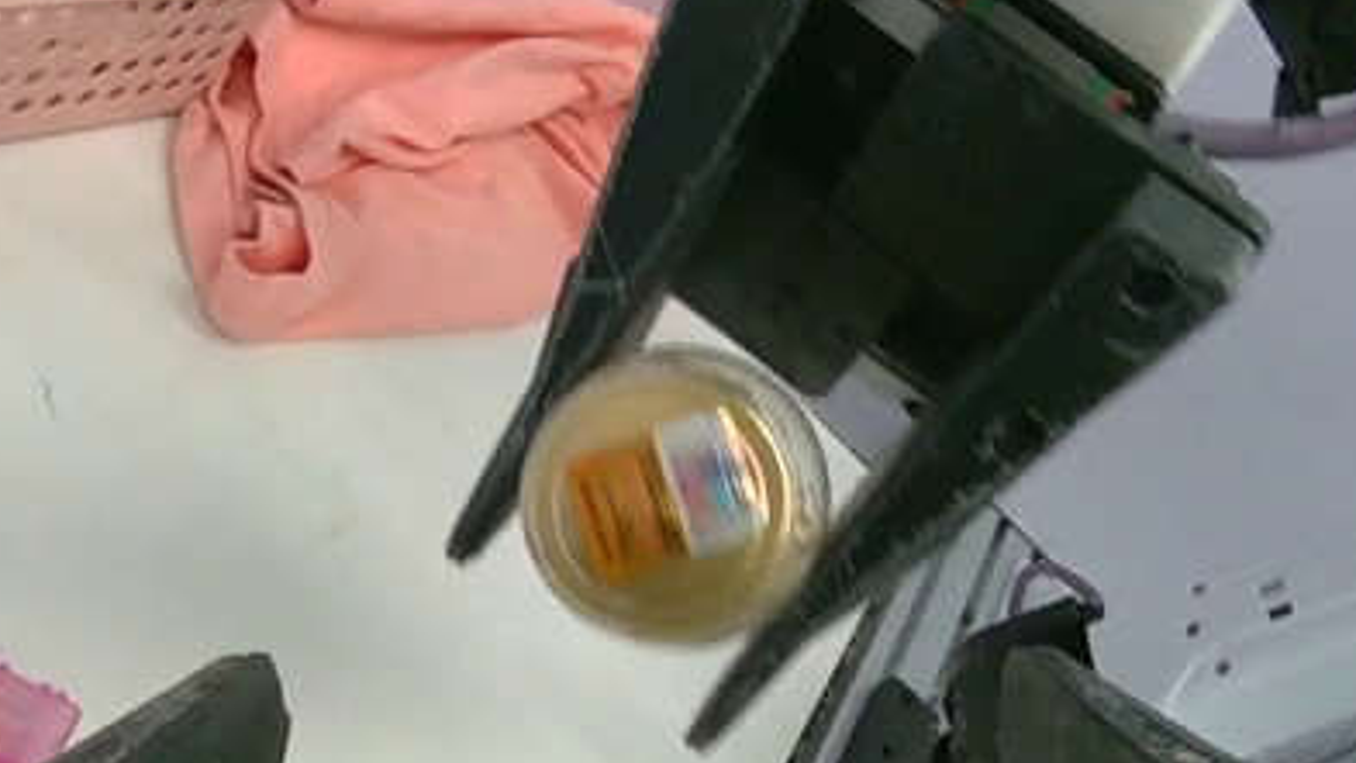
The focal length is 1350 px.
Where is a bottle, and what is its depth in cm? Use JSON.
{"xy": [678, 502], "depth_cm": 18.9}
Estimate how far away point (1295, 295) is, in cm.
71.2
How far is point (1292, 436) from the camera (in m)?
0.74
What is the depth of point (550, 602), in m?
0.56
